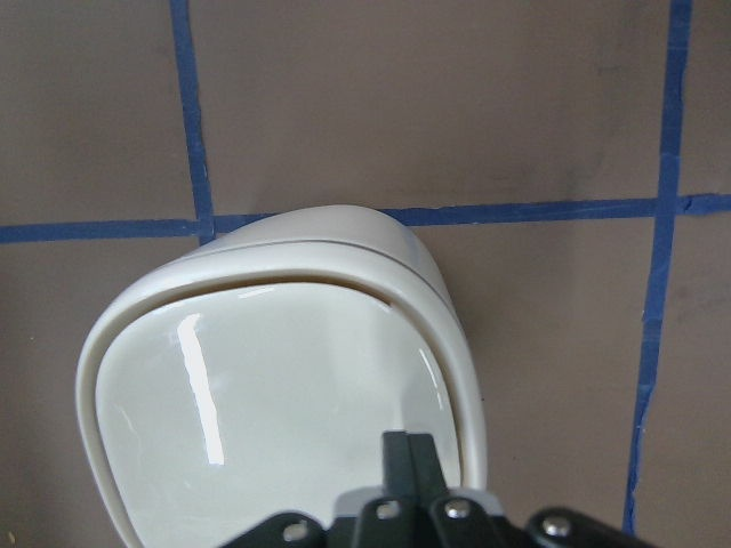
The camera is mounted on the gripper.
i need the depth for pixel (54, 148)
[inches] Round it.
Approx. 11 inches.
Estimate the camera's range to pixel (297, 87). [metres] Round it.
Approx. 0.26 metres.
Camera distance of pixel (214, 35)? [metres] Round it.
Approx. 0.26 metres.
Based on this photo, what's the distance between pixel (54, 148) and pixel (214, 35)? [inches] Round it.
Approx. 4 inches.
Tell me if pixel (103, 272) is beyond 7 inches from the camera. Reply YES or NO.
YES.
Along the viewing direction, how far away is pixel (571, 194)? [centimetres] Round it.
Approx. 27 centimetres.
